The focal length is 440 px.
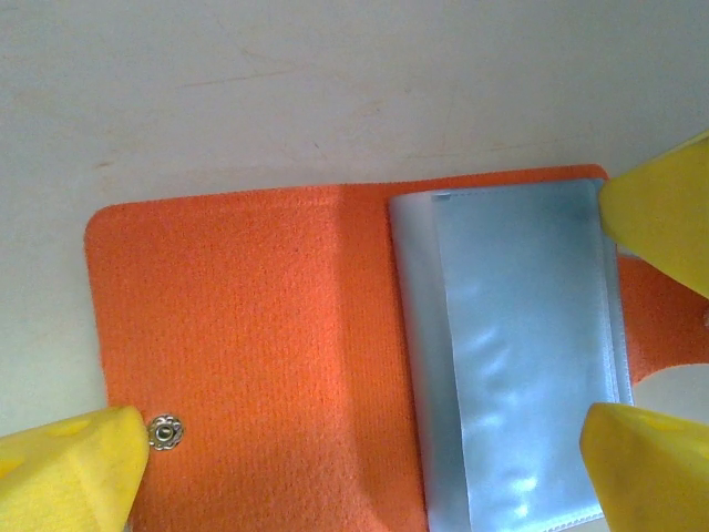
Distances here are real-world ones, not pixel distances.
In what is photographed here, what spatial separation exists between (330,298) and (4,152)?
8.3cm

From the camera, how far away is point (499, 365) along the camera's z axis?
4.62 inches

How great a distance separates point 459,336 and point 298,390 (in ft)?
0.145

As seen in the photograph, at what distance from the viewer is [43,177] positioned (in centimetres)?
10.0

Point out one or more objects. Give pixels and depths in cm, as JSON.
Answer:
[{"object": "orange card holder", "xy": [255, 355], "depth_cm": 11.0}, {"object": "snap button", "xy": [165, 431], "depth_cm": 10.4}]

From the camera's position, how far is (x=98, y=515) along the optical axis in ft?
0.257

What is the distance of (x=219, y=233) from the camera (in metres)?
0.109

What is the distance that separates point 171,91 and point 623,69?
14.0 cm

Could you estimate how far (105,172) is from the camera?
4.08 inches

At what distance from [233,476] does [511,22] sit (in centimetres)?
15.1

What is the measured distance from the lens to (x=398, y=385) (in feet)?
0.392

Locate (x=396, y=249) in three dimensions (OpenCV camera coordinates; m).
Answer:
(0.011, -0.004, 0.119)

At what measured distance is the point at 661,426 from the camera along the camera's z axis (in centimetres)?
7.8

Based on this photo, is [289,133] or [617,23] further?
[617,23]

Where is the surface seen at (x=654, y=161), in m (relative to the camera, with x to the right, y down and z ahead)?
(0.065, -0.023, 0.093)

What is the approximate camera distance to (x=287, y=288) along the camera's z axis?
11.3 cm

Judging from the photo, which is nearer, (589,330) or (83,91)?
(83,91)
